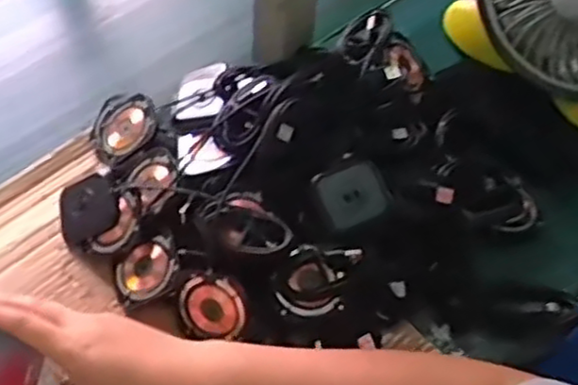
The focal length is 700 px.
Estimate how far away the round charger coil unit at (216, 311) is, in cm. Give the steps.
Edge pixels: (178, 309), (246, 309)
Actual span ≈ 5.2 cm
Span in the image = 246 - 178 = 68 px
Distance from the camera = focal length · actual span / span in the image = 700 · 5.2 / 68 = 53.5 cm
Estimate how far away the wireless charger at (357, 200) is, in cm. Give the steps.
Edge pixels: (321, 209), (383, 179)
Actual span ≈ 5.4 cm
Span in the image = √((383 - 321)² + (209 - 179)²) = 69 px
Distance from the camera = focal length · actual span / span in the image = 700 · 5.4 / 69 = 54.8 cm
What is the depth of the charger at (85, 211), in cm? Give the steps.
Edge pixels: (85, 177), (85, 249)
Actual span ≈ 6.2 cm
Span in the image = 249 - 177 = 72 px
Distance from the camera = focal length · actual span / span in the image = 700 · 6.2 / 72 = 60.3 cm
